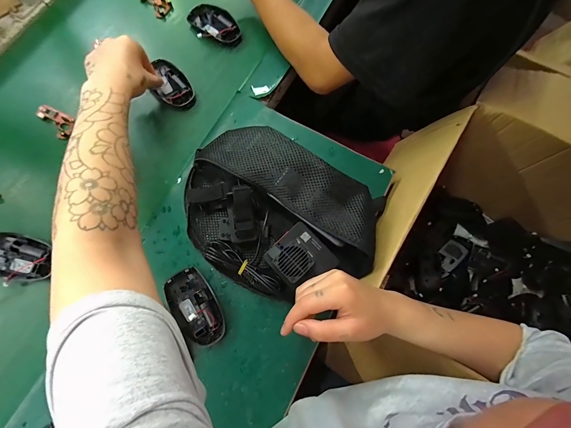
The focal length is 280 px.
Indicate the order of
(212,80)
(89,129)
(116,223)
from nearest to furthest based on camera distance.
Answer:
(116,223), (89,129), (212,80)

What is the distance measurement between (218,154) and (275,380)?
31.6 cm

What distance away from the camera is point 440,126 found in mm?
472

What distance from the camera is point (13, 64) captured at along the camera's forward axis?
50.6cm

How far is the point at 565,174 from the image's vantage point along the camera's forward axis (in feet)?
1.601

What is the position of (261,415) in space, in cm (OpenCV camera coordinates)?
(-3.2, 26.1, 36.0)

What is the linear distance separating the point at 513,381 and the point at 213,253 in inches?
15.28

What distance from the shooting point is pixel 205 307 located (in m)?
0.371

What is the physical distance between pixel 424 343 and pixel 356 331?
10.0 centimetres

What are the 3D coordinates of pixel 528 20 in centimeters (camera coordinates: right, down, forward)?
(29.1, -23.2, 33.3)

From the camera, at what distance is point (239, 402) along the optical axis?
1.183 feet

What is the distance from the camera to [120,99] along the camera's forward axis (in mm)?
330

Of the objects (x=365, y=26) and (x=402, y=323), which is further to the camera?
(x=365, y=26)

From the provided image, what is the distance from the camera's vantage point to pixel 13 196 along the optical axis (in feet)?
1.651

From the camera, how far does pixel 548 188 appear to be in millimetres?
536

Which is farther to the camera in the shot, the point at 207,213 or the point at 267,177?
the point at 207,213

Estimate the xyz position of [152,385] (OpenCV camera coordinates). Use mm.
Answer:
(-78, 101, 163)

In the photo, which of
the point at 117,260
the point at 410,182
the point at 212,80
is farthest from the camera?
the point at 212,80

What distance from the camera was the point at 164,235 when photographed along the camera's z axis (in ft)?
1.349

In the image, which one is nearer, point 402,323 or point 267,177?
point 402,323

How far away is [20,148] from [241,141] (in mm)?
446

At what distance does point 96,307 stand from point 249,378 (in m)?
0.255

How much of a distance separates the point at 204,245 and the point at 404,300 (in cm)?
27.3
